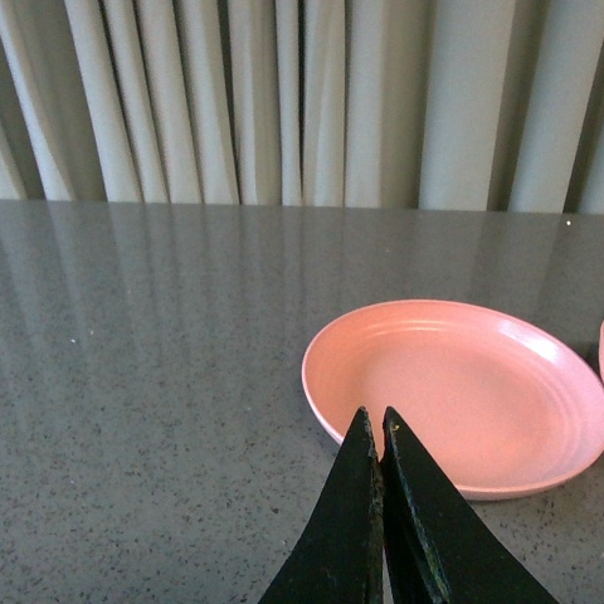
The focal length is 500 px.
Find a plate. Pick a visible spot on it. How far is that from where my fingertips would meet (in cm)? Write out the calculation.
Where the fingertips would meet: pixel (364, 415), depth ≈ 10.2 cm
Plate: pixel (506, 408), depth ≈ 33.4 cm
Ahead = object depth - fingertip depth = 33.4 - 10.2 = 23.2 cm
Right of the fingertips ≈ 11.5 cm
Down from the fingertips ≈ 4.5 cm
Straight-line distance = sqrt(ahead^2 + right^2 + down^2) = sqrt(23.2^2 + 11.5^2 + 4.5^2) = 26.3 cm
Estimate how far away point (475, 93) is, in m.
0.621
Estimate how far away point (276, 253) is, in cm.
57.3
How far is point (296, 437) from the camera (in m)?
0.312
